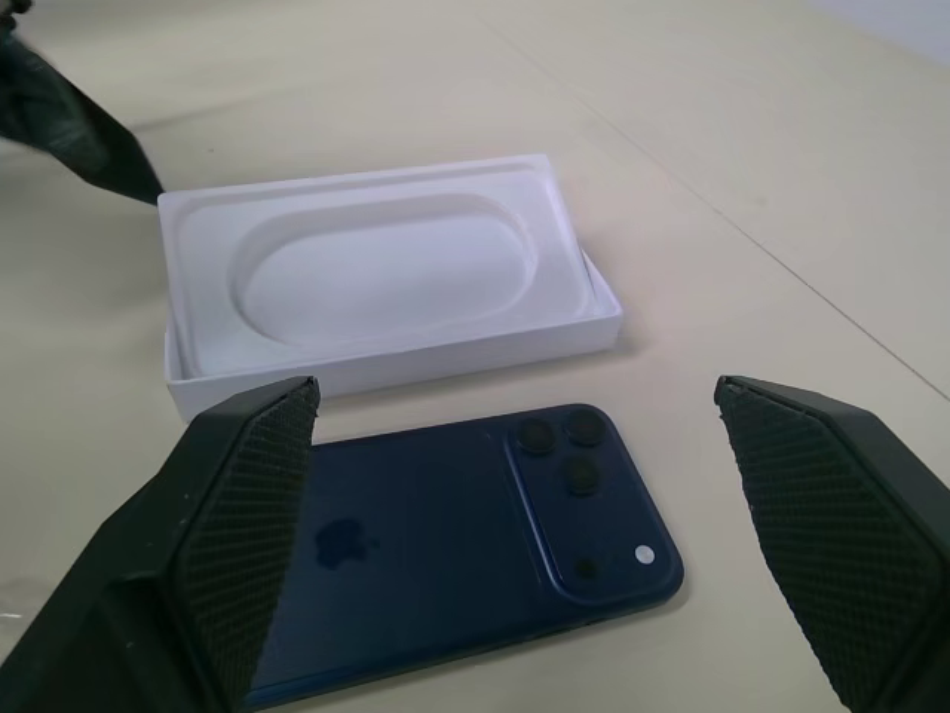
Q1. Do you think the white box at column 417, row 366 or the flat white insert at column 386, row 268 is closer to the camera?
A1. The white box.

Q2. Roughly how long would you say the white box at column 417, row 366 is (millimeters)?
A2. 169 millimeters.

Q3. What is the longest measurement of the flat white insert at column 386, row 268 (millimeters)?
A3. 168 millimeters.

